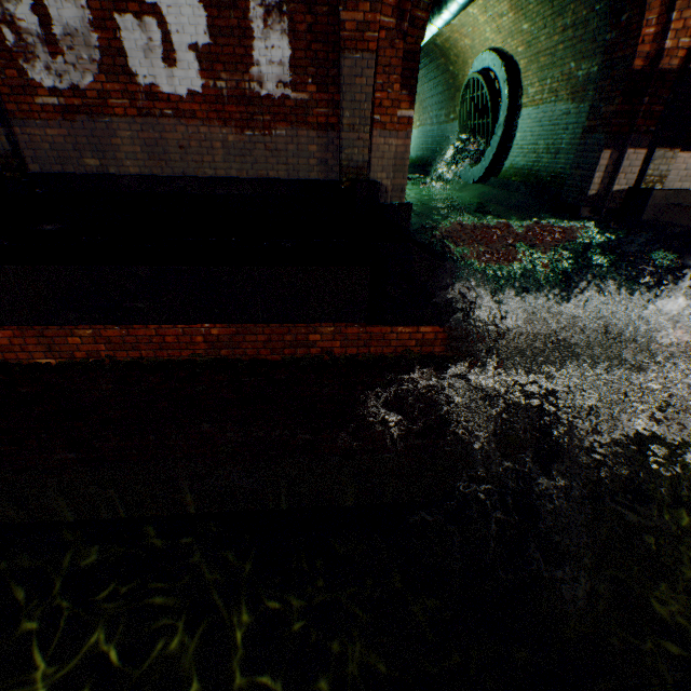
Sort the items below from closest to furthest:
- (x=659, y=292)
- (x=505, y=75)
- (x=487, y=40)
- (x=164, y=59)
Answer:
(x=659, y=292) < (x=164, y=59) < (x=505, y=75) < (x=487, y=40)

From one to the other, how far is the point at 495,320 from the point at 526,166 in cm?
675

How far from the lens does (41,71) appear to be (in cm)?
456

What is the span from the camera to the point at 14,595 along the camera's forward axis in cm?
512

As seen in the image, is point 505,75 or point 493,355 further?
point 505,75

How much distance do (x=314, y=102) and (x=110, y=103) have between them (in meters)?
2.82

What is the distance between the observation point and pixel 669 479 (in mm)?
6434

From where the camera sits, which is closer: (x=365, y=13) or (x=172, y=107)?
(x=365, y=13)

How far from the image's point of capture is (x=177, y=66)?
4648 millimetres

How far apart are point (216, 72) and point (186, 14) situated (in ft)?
2.12

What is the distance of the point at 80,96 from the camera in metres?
4.72

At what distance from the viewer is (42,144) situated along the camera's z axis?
4.95 m

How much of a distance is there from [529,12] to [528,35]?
18.1 inches

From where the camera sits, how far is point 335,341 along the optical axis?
14.4ft

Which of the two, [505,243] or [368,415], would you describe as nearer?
[368,415]

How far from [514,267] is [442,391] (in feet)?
7.00

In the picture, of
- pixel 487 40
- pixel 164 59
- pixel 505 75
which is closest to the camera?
pixel 164 59

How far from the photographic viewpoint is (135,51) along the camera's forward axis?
4539mm

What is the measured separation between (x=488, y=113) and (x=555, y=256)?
22.9 ft

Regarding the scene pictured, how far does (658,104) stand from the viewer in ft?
17.2

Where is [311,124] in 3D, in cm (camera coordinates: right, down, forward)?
(-50, -326, 510)

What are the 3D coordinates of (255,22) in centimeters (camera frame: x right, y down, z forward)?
(-117, -420, 449)

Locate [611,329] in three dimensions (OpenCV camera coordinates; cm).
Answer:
(365, -21, 473)
